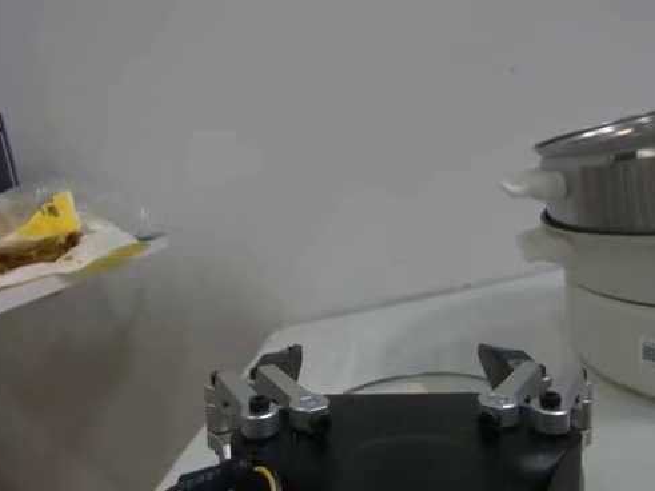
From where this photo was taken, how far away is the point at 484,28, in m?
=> 0.637 m
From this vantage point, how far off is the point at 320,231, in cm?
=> 75.6 cm
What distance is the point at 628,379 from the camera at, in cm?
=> 34.0 cm
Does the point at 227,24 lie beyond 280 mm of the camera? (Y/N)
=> Y
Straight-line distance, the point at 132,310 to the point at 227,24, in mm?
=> 538 mm
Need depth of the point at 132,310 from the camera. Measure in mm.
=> 862 mm
